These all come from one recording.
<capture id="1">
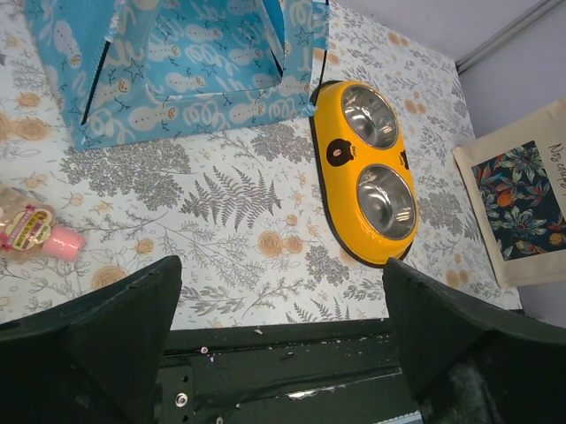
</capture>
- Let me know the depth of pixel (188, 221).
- 18.0 inches
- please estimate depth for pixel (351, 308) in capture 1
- 21.3 inches
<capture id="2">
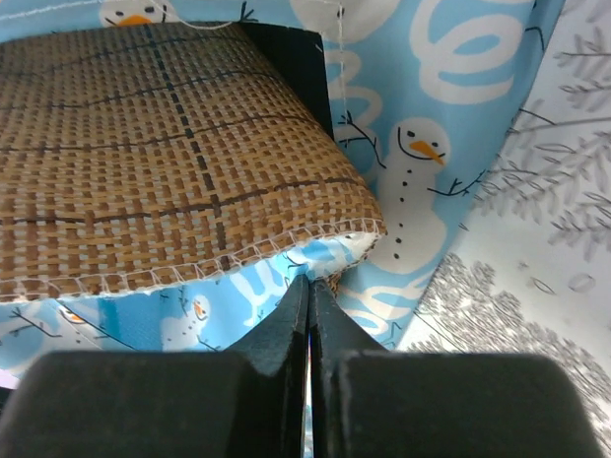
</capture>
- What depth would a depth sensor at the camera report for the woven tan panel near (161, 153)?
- 4.4 inches
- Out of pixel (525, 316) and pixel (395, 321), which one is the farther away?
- pixel (395, 321)
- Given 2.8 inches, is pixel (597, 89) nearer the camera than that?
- no
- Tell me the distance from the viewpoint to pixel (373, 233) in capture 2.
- 4.8 inches
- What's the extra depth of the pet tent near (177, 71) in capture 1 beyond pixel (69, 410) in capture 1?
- 16.8 inches
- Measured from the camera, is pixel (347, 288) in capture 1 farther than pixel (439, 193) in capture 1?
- no
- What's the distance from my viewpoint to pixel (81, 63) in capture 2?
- 5.3 inches
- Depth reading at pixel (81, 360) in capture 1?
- 3.0 inches
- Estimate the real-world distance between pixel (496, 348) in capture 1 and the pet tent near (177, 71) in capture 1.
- 21.0 inches
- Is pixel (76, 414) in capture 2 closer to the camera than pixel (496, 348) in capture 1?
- yes
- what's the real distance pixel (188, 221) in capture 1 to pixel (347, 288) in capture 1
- 10.6 inches
